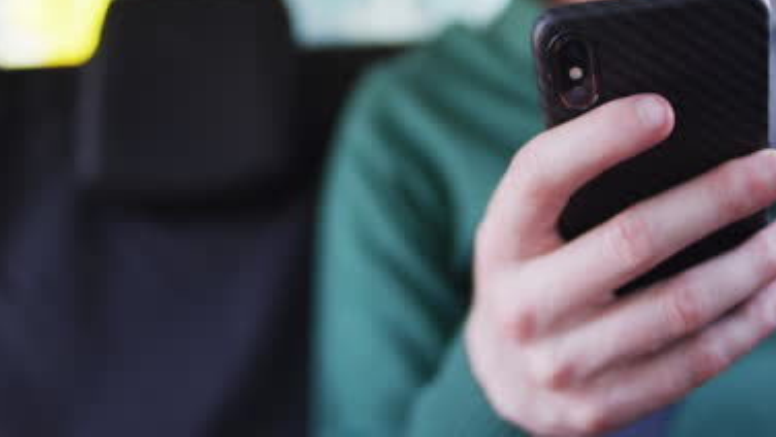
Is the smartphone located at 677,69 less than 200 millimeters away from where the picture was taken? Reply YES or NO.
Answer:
NO.
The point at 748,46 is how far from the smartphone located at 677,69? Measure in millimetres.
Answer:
25
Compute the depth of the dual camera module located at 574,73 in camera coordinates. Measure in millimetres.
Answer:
469
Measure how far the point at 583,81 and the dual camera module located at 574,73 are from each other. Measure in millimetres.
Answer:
4
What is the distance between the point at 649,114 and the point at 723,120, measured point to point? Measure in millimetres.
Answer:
37
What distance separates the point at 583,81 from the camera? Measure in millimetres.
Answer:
470
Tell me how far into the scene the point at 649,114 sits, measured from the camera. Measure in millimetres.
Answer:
459
